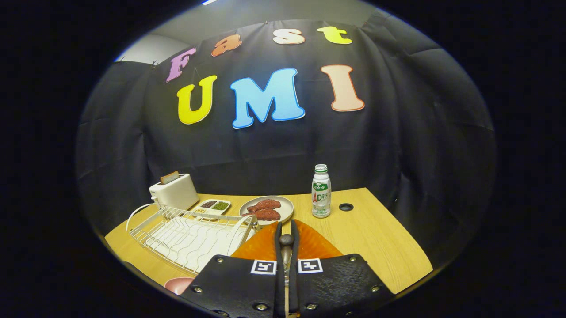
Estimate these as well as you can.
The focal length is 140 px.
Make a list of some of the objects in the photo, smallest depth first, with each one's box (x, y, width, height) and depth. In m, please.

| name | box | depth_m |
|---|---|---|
| white green bottle | [311, 164, 20, 54] | 0.408 |
| brown fried meat | [242, 208, 39, 13] | 0.463 |
| bread slice | [161, 171, 19, 14] | 0.463 |
| white toaster | [149, 174, 50, 36] | 0.489 |
| white plate | [239, 196, 55, 30] | 0.499 |
| brown fried meat | [247, 199, 34, 13] | 0.537 |
| colorful letter | [321, 65, 43, 46] | 0.566 |
| colorful letter | [230, 68, 75, 61] | 0.583 |
| colorful letter | [177, 75, 41, 50] | 0.641 |

